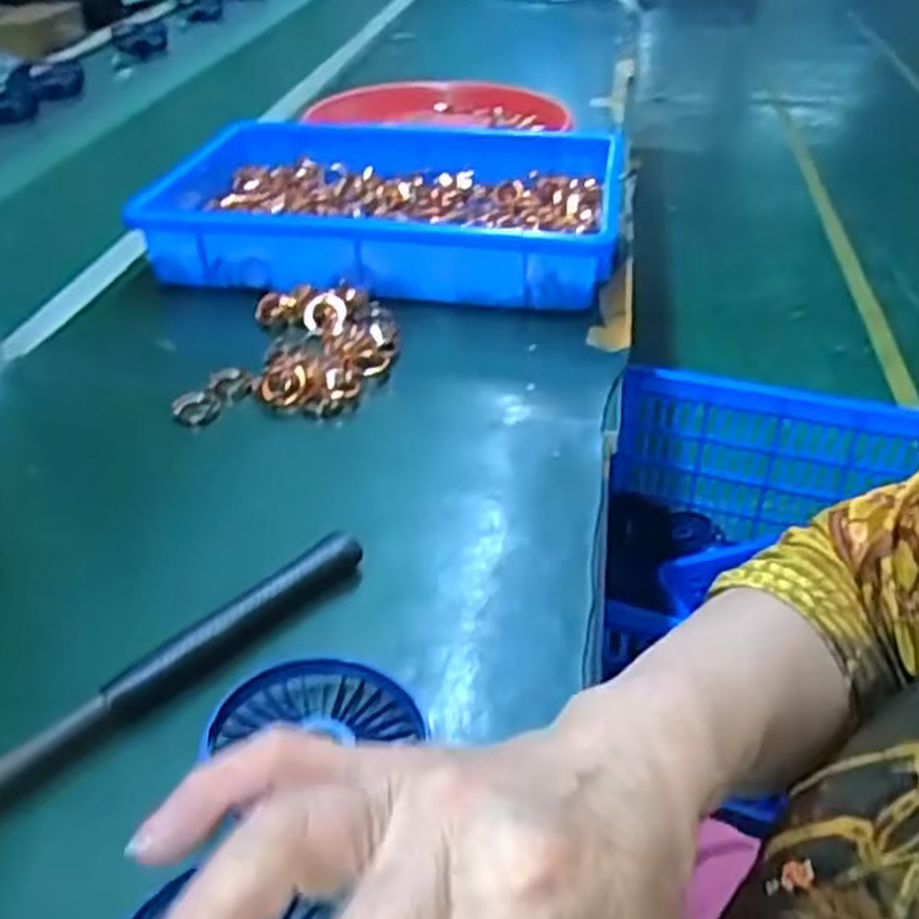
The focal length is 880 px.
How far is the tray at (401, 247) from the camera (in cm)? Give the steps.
Endpoints: (123, 209), (619, 225)
Physical size: about 41.6 cm
Size in pixels = sqrt((619 - 123)^2 + (225 - 209)^2) = 496 px
Depth = focal length * physical size / size in pixels = 880 * 41.6 / 496 = 73.8 cm
